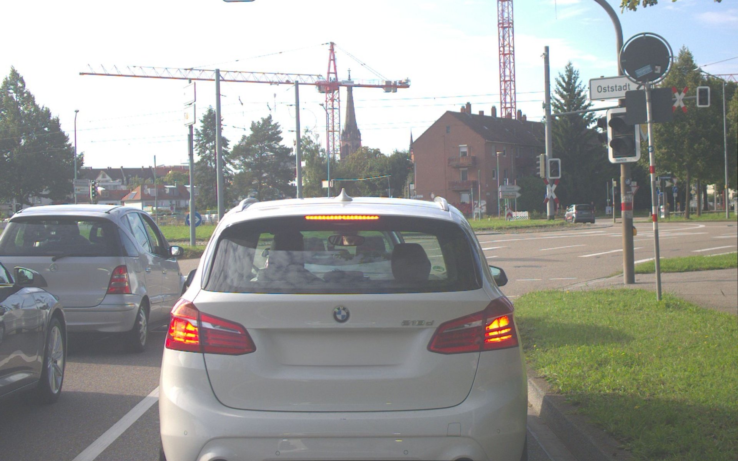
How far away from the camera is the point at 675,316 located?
605 inches

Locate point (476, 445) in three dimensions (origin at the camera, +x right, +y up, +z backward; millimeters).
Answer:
(483, -955, -5763)

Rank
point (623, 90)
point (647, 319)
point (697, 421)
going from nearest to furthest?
1. point (697, 421)
2. point (647, 319)
3. point (623, 90)

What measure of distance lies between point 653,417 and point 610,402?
88 cm

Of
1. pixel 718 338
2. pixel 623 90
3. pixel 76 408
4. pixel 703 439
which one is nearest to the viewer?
pixel 703 439

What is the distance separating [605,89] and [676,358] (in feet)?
43.2

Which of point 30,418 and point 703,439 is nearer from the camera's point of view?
point 703,439

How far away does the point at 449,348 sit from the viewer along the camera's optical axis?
588 centimetres

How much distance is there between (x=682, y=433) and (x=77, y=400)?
5011 mm

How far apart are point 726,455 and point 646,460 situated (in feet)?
1.44

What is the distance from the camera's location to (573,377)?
10.2m

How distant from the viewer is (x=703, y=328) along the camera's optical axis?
1383 centimetres

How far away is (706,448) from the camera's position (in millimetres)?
7201

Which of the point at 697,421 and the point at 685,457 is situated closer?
the point at 685,457

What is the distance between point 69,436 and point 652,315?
891 centimetres

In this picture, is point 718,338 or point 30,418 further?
point 718,338

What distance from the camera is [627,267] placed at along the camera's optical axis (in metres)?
29.8

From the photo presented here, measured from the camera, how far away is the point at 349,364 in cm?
587

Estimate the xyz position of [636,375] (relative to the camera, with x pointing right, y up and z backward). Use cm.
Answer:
(209, -115, -1018)

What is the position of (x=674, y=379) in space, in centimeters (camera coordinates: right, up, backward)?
(234, -116, -999)

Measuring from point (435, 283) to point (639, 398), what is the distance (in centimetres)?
387

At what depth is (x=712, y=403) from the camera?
8567mm

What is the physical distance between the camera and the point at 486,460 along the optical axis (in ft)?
19.0
